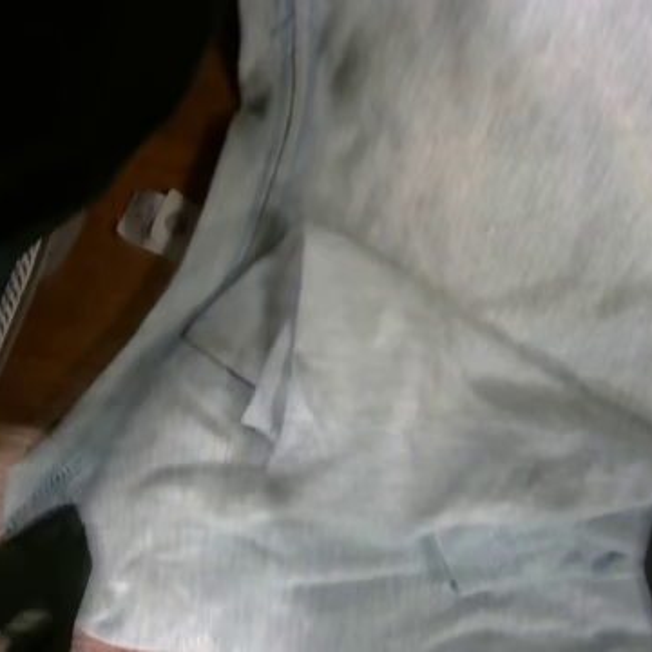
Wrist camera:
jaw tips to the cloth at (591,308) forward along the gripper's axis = 10 centimeters
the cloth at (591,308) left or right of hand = Right
